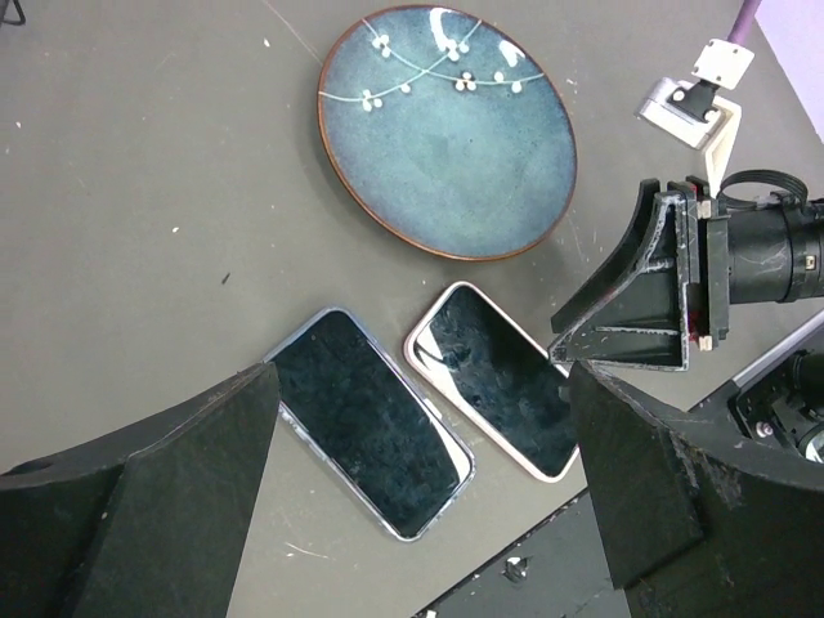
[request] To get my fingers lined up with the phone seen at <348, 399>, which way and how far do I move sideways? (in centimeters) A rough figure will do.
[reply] Left: 5 centimeters
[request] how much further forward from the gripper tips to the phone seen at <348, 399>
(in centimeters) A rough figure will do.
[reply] About 8 centimeters
